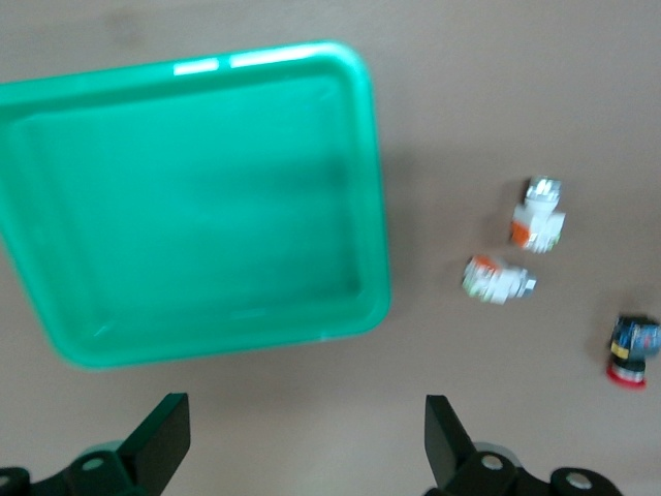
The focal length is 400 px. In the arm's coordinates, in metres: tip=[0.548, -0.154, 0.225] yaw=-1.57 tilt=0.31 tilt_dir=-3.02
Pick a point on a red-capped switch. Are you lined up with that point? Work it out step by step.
Red-capped switch: pixel (632, 352)
Where the gripper would land: (312, 223)
Gap right in the image ≈ 0.350 m
Gap up in the image ≈ -0.156 m
Image right, in the arm's axes = (cos(yaw), sin(yaw)) = (cos(-1.57), sin(-1.57)) = (0.001, -1.000)
Image up, in the arm's axes = (-sin(yaw), cos(yaw)) = (1.000, 0.001)
Move = gap right × image right + gap up × image up = 0.350 × (0.001, -1.000) + (-0.156) × (1.000, 0.001) = (-0.156, -0.350) m
Goal = tip + move = (0.548, -0.154) + (-0.156, -0.350) = (0.392, -0.504) m
Distance to move = √((-0.156)² + (-0.350)²) = 0.383 m
Lined up (within 0.02 m)? 0.383 ≥ 0.02, so no
